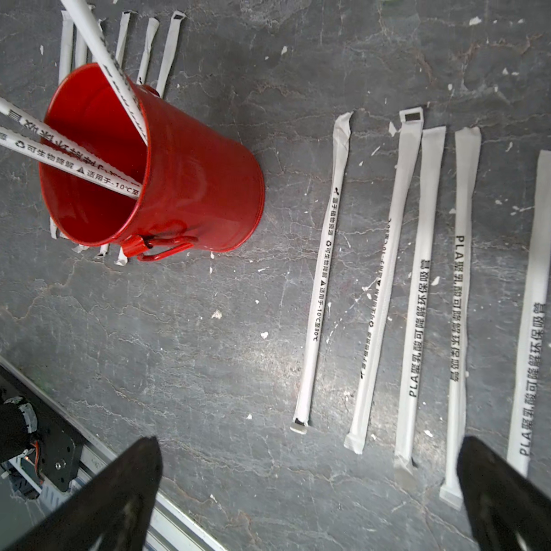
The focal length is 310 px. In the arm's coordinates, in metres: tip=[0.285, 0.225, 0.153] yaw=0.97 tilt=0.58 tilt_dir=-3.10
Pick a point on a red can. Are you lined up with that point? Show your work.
Red can: pixel (199, 203)
Spot straight below the gripper: (386, 349)
Offset right in the image ≈ -0.107 m
Offset up in the image ≈ 0.093 m
Image right, in the arm's axes = (cos(yaw), sin(yaw)) = (cos(0.97), sin(0.97)) = (0.565, 0.825)
Image up, in the arm's axes = (-sin(yaw), cos(yaw)) = (-0.825, 0.565)
Move = offset right × image right + offset up × image up = -0.107 × (0.565, 0.825) + 0.093 × (-0.825, 0.565) = (-0.137, -0.036) m
New position = tip + move = (0.285, 0.225) + (-0.137, -0.036) = (0.148, 0.189) m
Distance to move = √((-0.137)² + (-0.036)²) = 0.142 m
Lined up (within 0.02 m)? 0.142 ≥ 0.02, so no
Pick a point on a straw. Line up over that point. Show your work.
Straw: pixel (92, 173)
Spot straight below the gripper: (386, 349)
Offset right in the image ≈ -0.155 m
Offset up in the image ≈ 0.106 m
Image right, in the arm's axes = (cos(yaw), sin(yaw)) = (cos(0.97), sin(0.97)) = (0.565, 0.825)
Image up, in the arm's axes = (-sin(yaw), cos(yaw)) = (-0.825, 0.565)
Move = offset right × image right + offset up × image up = -0.155 × (0.565, 0.825) + 0.106 × (-0.825, 0.565) = (-0.175, -0.068) m
New position = tip + move = (0.285, 0.225) + (-0.175, -0.068) = (0.110, 0.157) m
Distance to move = √((-0.175)² + (-0.068)²) = 0.188 m
Lined up to begin with (within 0.02 m)? 0.188 ≥ 0.02, so no
